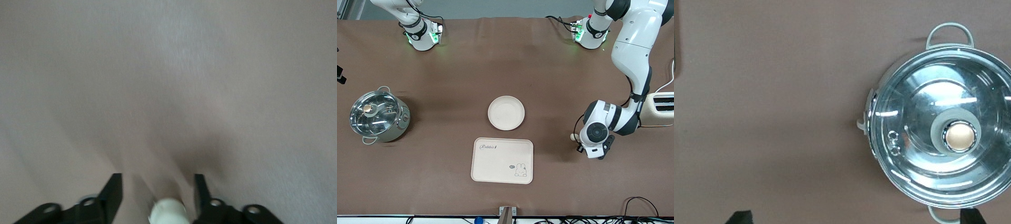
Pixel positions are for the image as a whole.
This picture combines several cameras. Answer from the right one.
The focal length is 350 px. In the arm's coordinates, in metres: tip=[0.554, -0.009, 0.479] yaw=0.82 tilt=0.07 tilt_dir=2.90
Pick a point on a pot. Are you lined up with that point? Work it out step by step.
Pot: pixel (951, 133)
Where the gripper would land: (880, 114)
Error right in the image ≈ 0.098 m
Error up in the image ≈ -0.019 m
Image right, in the arm's axes = (cos(yaw), sin(yaw)) = (cos(0.82), sin(0.82)) = (0.682, 0.731)
Image up, in the arm's axes = (-sin(yaw), cos(yaw)) = (-0.731, 0.682)
Move = error right × image right + error up × image up = 0.098 × (0.682, 0.731) + (-0.019) × (-0.731, 0.682) = (0.081, 0.059) m
Target = tip + move = (0.554, -0.009) + (0.081, 0.059) = (0.635, 0.050) m
Distance to move = √(0.081² + 0.059²) = 0.100 m
Lined up (within 0.02 m)? 0.100 ≥ 0.02, so no
